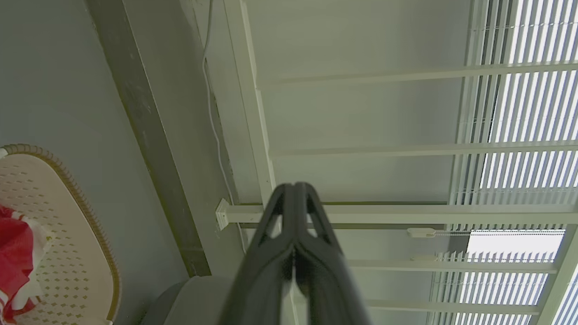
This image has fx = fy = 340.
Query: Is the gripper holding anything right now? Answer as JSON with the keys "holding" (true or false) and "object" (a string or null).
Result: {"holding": false, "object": null}
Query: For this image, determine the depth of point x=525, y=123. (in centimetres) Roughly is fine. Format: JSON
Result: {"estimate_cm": 83}
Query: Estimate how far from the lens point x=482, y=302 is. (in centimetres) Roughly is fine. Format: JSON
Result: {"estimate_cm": 114}
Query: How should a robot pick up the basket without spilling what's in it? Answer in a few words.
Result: Grip the rim and keep it level.
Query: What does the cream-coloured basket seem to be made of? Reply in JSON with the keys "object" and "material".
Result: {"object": "basket", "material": "plastic"}
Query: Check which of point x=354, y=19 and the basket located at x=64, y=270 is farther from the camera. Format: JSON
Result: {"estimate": "point x=354, y=19"}
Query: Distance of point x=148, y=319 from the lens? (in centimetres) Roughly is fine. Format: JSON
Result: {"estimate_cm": 69}
